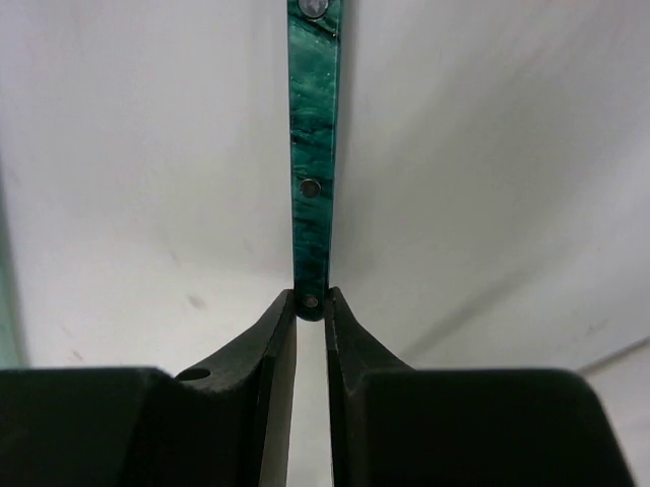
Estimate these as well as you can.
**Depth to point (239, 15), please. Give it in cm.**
9.9

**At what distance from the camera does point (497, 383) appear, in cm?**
3.3

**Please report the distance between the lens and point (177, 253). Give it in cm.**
15.9

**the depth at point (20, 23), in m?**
0.108

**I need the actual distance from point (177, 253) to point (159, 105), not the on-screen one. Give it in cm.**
6.2

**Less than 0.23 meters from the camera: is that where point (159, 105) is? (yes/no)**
Yes.

